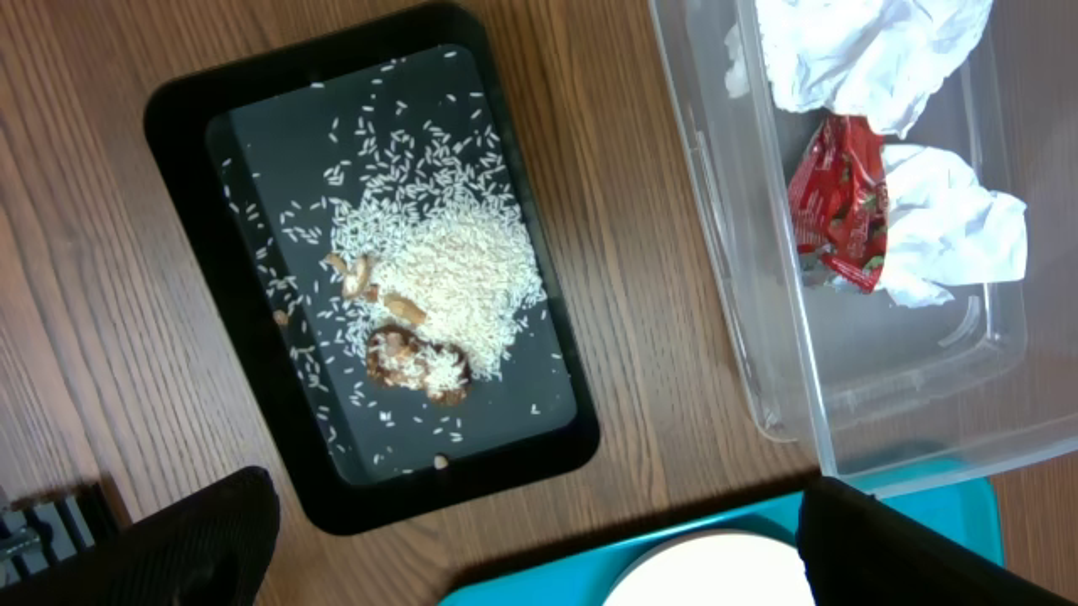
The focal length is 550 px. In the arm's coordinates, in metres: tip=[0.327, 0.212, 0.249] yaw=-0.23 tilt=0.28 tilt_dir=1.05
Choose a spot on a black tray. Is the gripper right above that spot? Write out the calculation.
Black tray: pixel (187, 118)
Where the gripper would land: (507, 284)
Offset right in the image ~ -0.177 m
Offset up in the image ~ 0.094 m
Image right, in the arm's axes = (cos(yaw), sin(yaw)) = (cos(-0.23), sin(-0.23)) = (0.974, -0.228)
Image up, in the arm's axes = (-sin(yaw), cos(yaw)) = (0.228, 0.974)
Move = offset right * image right + offset up * image up = -0.177 * (0.974, -0.228) + 0.094 * (0.228, 0.974) = (-0.151, 0.132) m
New position = tip + move = (0.327, 0.212) + (-0.151, 0.132) = (0.176, 0.344) m
Distance to move = sqrt((-0.151)**2 + 0.132**2) = 0.201 m
Lined up (within 0.02 m)? 0.201 >= 0.02, so no
